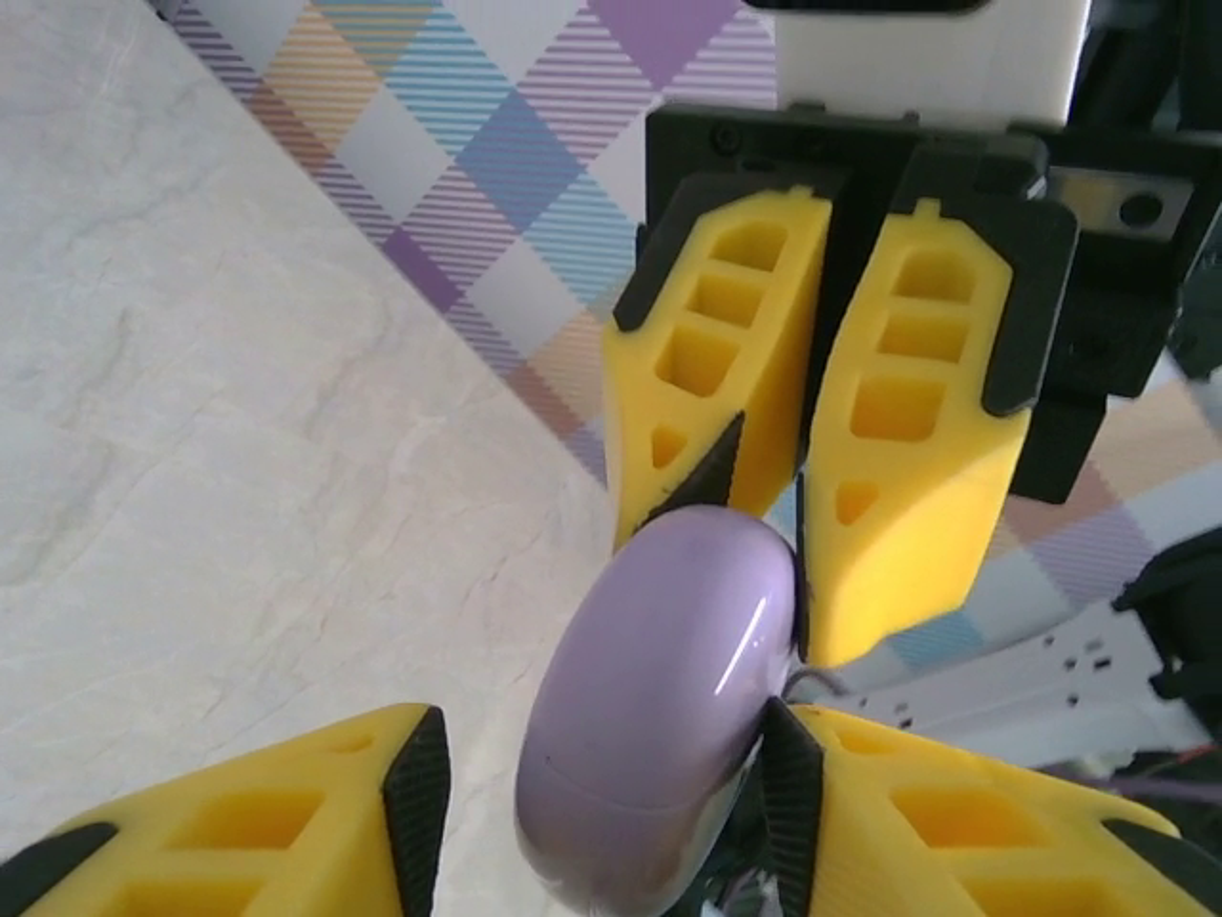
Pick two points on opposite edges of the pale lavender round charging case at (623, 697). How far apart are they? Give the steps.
Real size ≈ 2.5 cm
Edge pixels: (551, 666), (749, 751)
Size in the image = sqrt((749 - 551)^2 + (751 - 666)^2) = 215 px
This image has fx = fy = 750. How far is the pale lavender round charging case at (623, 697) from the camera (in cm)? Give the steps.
Depth = focal length * real size / size in the image = 750 * 2.5 / 215 = 8.7 cm
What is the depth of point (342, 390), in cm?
54.3
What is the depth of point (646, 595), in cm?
8.8
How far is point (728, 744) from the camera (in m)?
0.084
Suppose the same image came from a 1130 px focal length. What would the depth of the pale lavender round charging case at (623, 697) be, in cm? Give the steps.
Depth = focal length * real size / size in the image = 1130 * 2.5 / 215 = 13.1 cm
